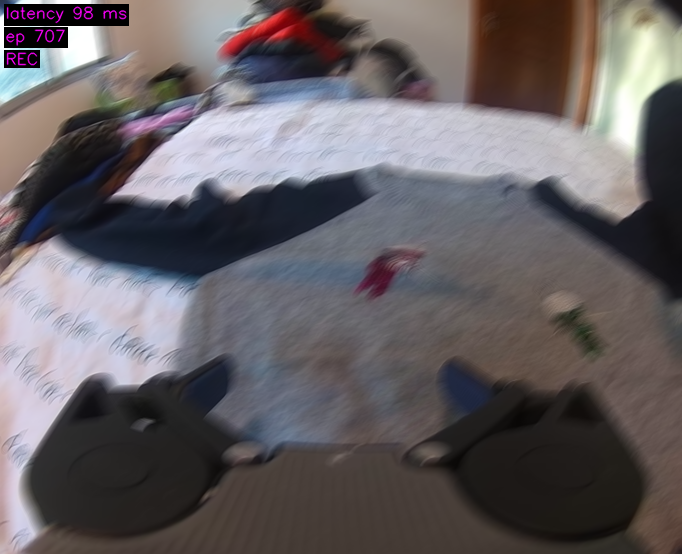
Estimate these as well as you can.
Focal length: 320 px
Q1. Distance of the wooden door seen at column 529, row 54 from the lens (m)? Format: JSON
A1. {"value_m": 1.627}

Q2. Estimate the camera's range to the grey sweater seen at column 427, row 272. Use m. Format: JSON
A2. {"value_m": 0.229}

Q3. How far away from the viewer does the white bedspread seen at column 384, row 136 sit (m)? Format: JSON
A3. {"value_m": 0.462}

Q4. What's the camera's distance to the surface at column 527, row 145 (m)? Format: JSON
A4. {"value_m": 0.453}

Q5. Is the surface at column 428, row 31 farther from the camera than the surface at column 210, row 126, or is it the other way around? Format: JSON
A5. {"value": "surface at column 428, row 31"}

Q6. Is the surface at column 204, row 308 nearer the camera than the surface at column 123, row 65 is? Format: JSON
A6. {"value": true}

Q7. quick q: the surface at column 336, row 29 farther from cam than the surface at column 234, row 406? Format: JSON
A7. {"value": true}

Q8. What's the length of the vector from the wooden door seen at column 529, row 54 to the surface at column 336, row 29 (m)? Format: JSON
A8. {"value_m": 1.523}

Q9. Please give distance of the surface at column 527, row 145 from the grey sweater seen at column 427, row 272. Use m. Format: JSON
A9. {"value_m": 0.427}

